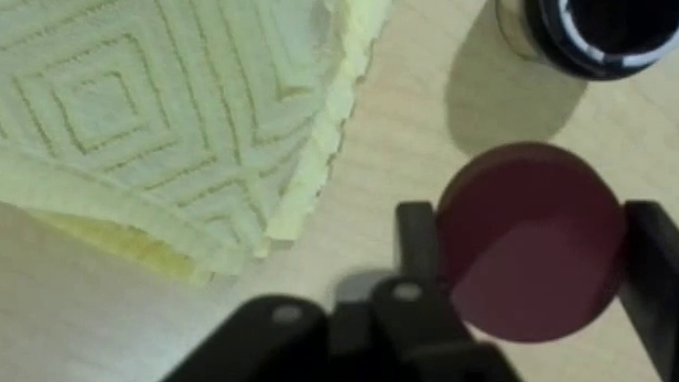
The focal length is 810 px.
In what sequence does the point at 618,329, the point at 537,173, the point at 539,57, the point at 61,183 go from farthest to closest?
1. the point at 618,329
2. the point at 61,183
3. the point at 539,57
4. the point at 537,173

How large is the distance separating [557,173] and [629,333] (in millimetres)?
178

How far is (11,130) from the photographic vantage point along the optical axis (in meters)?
0.263

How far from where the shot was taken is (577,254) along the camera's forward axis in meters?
0.159

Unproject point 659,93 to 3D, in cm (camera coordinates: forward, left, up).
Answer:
(28.9, -11.7, 3.6)

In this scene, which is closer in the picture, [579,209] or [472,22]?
[579,209]

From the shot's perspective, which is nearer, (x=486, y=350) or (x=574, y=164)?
(x=486, y=350)

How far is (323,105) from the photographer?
0.897 feet

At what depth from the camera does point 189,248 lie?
27.0 centimetres

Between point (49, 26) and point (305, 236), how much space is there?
11.6 centimetres

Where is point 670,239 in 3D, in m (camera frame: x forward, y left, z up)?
(0.146, -0.061, -0.009)

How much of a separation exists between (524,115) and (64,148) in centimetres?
16.0

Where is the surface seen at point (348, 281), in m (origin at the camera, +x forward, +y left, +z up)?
(0.312, -0.004, -0.035)

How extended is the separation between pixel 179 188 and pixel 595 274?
15.3 centimetres

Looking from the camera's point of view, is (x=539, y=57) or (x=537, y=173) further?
(x=539, y=57)

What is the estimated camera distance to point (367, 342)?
122mm

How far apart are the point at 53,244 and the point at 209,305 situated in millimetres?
63

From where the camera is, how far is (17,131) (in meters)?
0.264

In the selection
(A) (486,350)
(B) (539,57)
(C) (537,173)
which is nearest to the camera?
(A) (486,350)

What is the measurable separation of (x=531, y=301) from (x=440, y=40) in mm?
150

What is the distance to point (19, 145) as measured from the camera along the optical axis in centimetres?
26.5

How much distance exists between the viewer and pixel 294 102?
10.07 inches

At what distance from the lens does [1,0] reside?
0.834 feet
